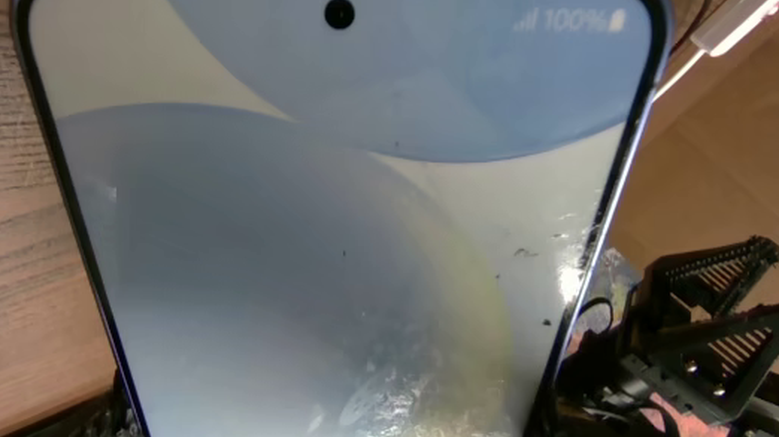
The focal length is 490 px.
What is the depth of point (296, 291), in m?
0.074
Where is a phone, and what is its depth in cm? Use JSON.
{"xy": [340, 137], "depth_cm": 6.2}
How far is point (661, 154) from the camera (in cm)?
83.4
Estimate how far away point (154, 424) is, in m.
0.089
